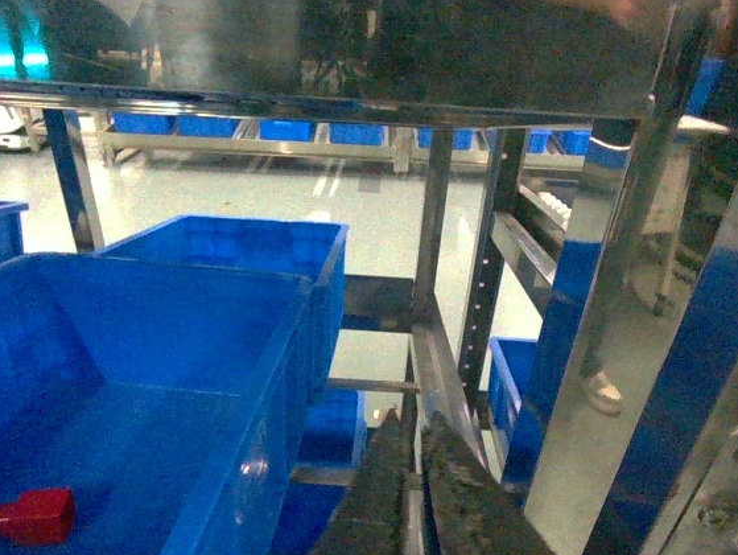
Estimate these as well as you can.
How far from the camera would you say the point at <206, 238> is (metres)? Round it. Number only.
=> 1.04
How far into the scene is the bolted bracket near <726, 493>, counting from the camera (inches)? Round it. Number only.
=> 10
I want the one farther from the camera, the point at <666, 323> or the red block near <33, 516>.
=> red block near <33, 516>
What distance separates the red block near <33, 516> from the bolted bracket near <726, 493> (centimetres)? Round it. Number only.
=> 48
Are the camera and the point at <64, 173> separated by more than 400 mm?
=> yes
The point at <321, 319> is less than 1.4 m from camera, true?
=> yes
